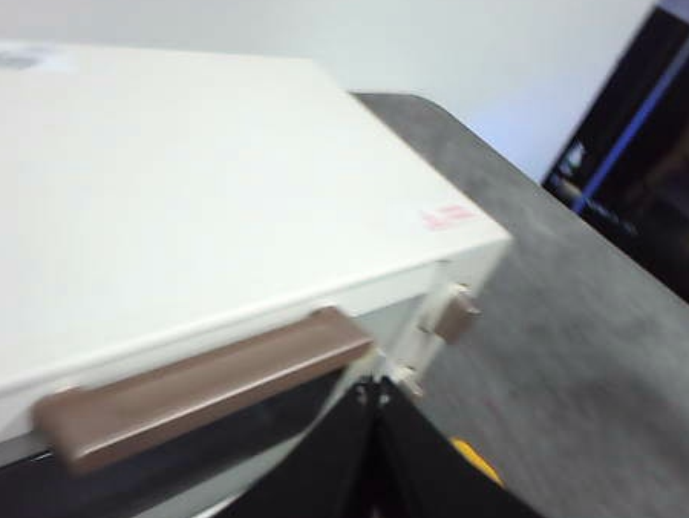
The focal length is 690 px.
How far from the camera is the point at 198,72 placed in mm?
413

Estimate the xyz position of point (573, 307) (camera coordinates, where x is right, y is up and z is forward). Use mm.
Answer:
(265, -56, 795)

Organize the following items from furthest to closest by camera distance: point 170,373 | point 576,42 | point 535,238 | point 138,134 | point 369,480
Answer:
1. point 576,42
2. point 535,238
3. point 138,134
4. point 170,373
5. point 369,480

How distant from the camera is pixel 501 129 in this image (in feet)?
4.227

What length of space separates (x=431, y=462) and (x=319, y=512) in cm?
1.9

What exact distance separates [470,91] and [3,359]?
103.0 cm

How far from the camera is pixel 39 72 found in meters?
0.348

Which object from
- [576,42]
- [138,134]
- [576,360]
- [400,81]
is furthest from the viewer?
[576,42]

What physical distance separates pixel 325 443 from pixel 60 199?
0.706 ft

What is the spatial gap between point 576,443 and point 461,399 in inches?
4.42

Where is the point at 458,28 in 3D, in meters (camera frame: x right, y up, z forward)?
(0.168, 0.339, 1.017)

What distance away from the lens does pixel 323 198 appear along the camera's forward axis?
1.168ft

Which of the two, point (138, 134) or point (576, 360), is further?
point (576, 360)

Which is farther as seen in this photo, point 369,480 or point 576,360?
point 576,360

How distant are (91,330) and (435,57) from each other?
889 millimetres

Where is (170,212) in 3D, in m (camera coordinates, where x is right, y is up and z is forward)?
(-0.074, 0.020, 0.299)

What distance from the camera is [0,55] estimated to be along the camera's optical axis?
347 millimetres

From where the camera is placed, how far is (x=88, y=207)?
282 millimetres

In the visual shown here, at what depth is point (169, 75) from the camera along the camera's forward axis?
39.7 cm

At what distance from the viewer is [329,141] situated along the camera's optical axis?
408 mm

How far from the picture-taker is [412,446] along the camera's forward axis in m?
0.099

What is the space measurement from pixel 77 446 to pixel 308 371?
92 mm

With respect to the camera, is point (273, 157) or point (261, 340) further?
point (273, 157)
